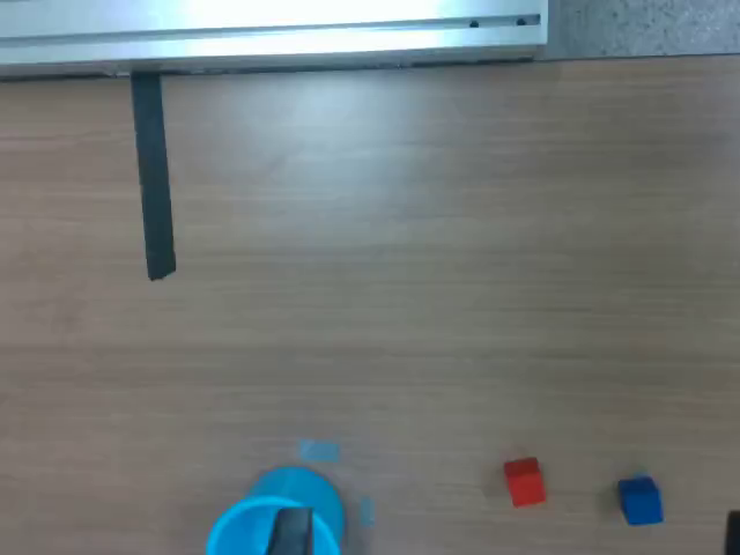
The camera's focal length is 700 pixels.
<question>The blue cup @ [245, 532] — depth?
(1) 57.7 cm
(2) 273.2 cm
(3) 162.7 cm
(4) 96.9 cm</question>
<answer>1</answer>
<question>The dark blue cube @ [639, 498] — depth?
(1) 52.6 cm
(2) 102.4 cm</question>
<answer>1</answer>
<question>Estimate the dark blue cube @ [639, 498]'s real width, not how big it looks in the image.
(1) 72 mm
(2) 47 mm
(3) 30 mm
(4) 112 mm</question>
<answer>3</answer>
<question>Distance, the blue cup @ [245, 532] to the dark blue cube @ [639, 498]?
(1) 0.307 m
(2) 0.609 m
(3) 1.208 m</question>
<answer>1</answer>
